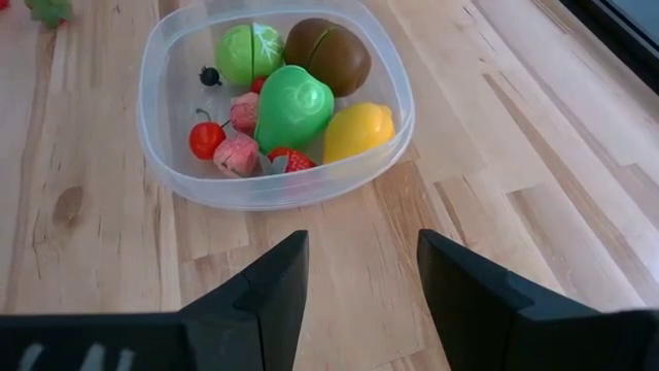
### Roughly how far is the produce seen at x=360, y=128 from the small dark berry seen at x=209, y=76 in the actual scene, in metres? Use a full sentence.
The distance from the produce seen at x=360, y=128 to the small dark berry seen at x=209, y=76 is 0.136 metres.

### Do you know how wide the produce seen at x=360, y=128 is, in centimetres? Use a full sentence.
The physical width of the produce seen at x=360, y=128 comes out to 3.2 centimetres.

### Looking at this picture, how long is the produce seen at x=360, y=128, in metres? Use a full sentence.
A ruler laid along the produce seen at x=360, y=128 would read about 0.046 metres.

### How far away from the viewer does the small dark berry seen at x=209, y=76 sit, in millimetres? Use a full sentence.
The distance between the lens and the small dark berry seen at x=209, y=76 is 264 millimetres.

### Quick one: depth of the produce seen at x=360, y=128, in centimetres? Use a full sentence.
The produce seen at x=360, y=128 has a depth from the camera of 21.3 centimetres.

